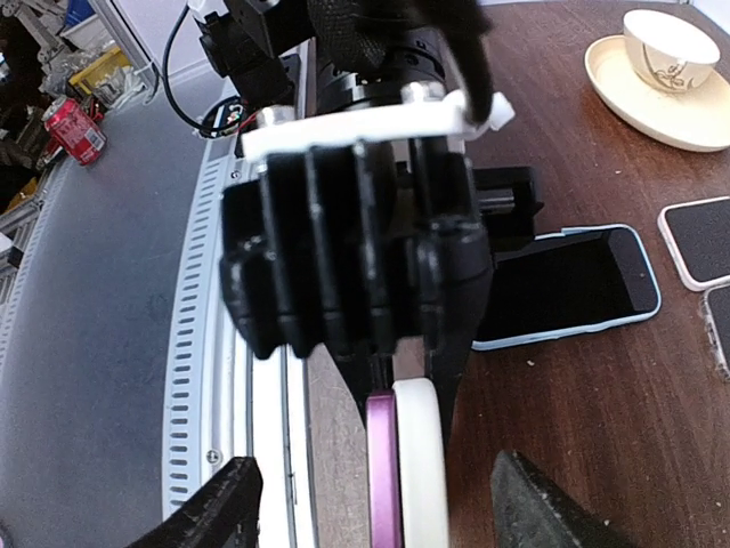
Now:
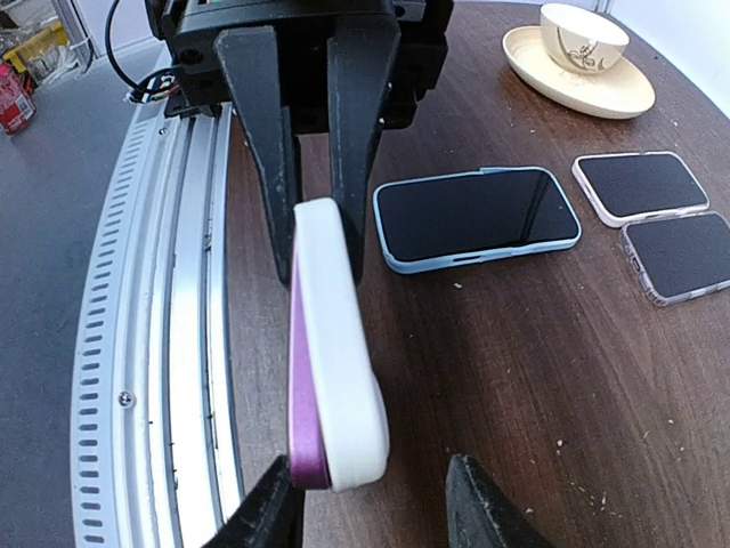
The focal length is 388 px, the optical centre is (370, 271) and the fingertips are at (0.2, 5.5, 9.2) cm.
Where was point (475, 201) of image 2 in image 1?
[554, 271]
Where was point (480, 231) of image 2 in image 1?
[558, 307]
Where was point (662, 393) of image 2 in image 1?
[715, 476]
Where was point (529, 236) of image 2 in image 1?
[607, 312]
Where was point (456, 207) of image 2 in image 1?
[536, 278]
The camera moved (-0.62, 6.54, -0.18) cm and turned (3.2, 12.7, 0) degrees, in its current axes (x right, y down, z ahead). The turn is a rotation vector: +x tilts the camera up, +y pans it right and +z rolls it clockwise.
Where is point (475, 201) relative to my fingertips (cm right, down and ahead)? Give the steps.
Same point in image 1: (554, 271)
Lens distortion: large, but it mostly cancels out here
Without the rotation = (554, 271) rotated by (-3.2, -12.7, 0) degrees = (457, 292)
Parallax in y = 292 − 201 = 91 px
Pixels from centre = 292 − 271 = 21 px
Depth = (focal length × move down − pixels from centre × move ahead) ÷ parallax = (388 × 6.54 − 21 × (-0.18)) ÷ 91 = (2537.52 − (-3.78)) ÷ 91 = 2541.3 ÷ 91 = 27.9 cm
Right of the camera ≈ 7.8 cm
Down from the camera ≈ -5.2 cm
Offset = (right, down, depth) − fingertips = (7.8, -5.2, 27.9) − (0.2, 5.5, 9.2) = (7.6, -10.7, 18.7) cm
Between the fingers? no
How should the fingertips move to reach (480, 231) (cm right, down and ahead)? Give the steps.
Same point in image 1: (558, 307)
Lens distortion: large, but it mostly cancels out here
Without the rotation = (558, 307) rotated by (-3.2, -12.7, 0) degrees = (461, 325)
Parallax in y = 325 − 231 = 94 px
Pixels from centre = 325 − 271 = 54 px
Depth = (focal length × move down − pixels from centre × move ahead) ÷ parallax = (388 × 6.54 − 54 × (-0.18)) ÷ 94 = (2537.52 − (-9.72)) ÷ 94 = 2547.24 ÷ 94 = 27.1 cm
Right of the camera ≈ 7.9 cm
Down from the camera ≈ -2.9 cm
Offset = (right, down, depth) − fingertips = (7.9, -2.9, 27.1) − (0.2, 5.5, 9.2) = (7.7, -8.4, 17.9) cm
Between the fingers? no
